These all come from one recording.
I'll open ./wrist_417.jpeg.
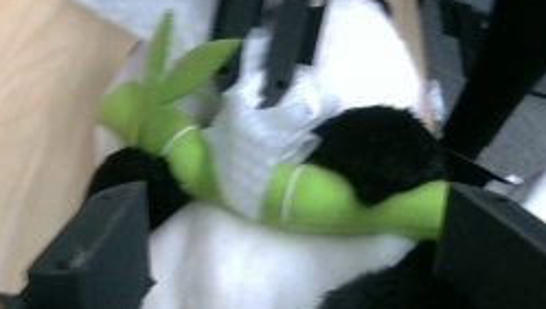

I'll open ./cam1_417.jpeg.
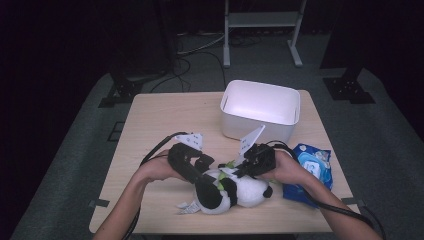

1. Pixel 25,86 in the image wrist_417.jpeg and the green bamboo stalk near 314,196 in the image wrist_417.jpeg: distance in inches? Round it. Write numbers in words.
eight inches
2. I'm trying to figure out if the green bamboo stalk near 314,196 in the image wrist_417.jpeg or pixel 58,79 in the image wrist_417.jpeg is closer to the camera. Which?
the green bamboo stalk near 314,196 in the image wrist_417.jpeg
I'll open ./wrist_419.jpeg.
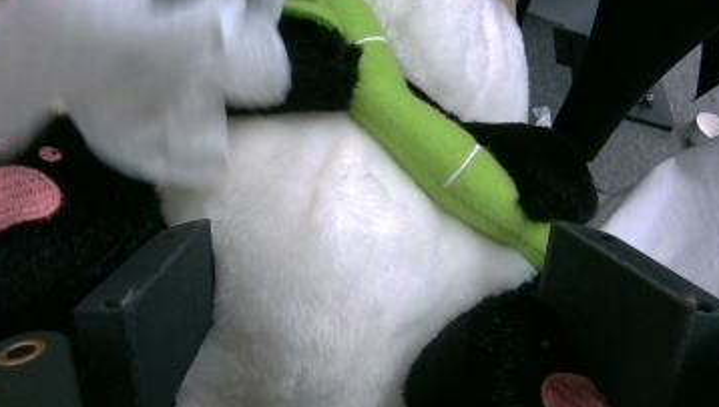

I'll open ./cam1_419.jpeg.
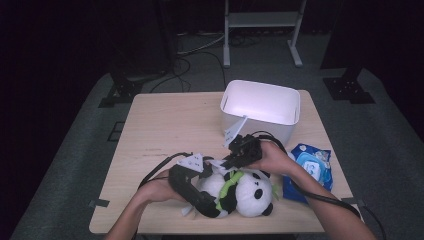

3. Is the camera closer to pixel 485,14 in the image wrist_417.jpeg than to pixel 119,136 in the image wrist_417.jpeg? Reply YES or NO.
NO
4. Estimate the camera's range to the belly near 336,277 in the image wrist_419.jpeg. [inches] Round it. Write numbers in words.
three inches
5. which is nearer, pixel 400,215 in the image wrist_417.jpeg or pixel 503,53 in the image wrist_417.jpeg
pixel 400,215 in the image wrist_417.jpeg
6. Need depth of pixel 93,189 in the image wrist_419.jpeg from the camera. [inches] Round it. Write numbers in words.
three inches
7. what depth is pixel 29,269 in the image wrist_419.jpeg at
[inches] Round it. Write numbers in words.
three inches
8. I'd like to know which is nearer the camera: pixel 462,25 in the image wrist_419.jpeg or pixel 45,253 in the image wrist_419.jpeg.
pixel 45,253 in the image wrist_419.jpeg
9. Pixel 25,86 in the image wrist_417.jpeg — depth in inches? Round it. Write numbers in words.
ten inches
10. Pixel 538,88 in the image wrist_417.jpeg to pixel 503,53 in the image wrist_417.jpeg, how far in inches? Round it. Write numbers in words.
forty-one inches
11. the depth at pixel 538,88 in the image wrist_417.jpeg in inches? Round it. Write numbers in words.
fifty-four inches
